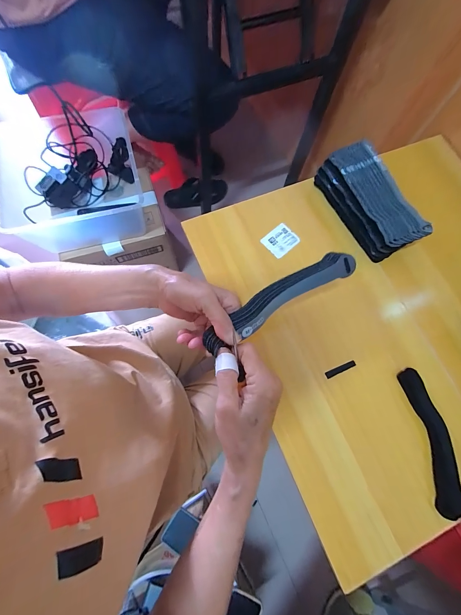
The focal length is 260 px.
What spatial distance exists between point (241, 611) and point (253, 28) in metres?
1.253

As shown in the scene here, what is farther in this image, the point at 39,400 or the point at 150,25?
the point at 150,25

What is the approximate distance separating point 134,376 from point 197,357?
17.4 centimetres

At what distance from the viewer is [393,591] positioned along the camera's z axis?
2.365 feet

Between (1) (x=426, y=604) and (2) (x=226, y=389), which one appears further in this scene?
(1) (x=426, y=604)

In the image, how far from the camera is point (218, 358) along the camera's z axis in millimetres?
252

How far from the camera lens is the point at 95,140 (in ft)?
2.209

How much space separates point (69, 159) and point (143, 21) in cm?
37.2

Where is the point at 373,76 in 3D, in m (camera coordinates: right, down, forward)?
(0.362, -0.585, 0.664)

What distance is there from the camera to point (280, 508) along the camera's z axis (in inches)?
28.65

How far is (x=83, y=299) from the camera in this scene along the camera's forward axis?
0.310 meters

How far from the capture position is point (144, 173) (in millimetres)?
793

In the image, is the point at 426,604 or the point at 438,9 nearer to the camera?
the point at 438,9

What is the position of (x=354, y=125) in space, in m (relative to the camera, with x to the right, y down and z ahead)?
(0.359, -0.527, 0.759)

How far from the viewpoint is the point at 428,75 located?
0.569 metres

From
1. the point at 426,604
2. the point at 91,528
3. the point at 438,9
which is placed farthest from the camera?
the point at 426,604

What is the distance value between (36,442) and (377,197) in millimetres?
546

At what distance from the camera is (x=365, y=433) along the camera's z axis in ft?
1.318

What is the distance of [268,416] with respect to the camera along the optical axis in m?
0.240

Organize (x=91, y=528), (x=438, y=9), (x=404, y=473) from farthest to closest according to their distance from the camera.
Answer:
(x=438, y=9) > (x=404, y=473) > (x=91, y=528)

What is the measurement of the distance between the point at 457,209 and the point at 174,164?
96.1cm

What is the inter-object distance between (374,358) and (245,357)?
289 millimetres

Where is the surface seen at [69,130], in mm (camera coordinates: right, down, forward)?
(-396, -435, 642)
